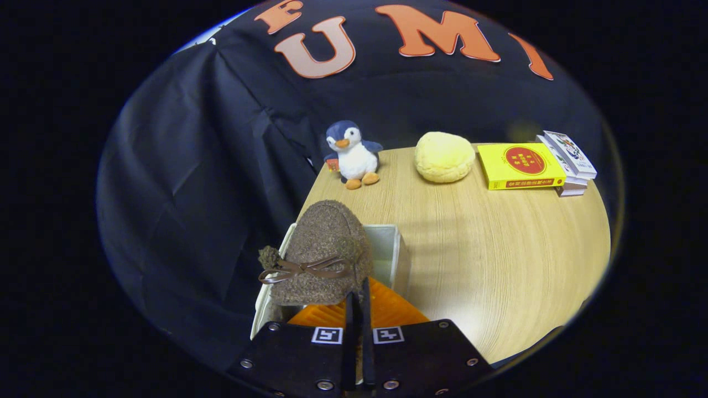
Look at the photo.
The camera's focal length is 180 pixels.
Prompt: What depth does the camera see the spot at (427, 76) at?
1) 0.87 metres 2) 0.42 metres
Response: 2

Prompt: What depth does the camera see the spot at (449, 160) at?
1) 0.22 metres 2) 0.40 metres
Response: 2

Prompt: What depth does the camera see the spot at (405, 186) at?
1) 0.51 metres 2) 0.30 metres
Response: 1

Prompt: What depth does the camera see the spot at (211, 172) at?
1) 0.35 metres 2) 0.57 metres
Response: 2

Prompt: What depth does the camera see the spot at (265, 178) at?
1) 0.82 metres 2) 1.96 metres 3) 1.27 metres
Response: 1

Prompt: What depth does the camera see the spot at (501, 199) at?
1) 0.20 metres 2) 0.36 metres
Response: 2

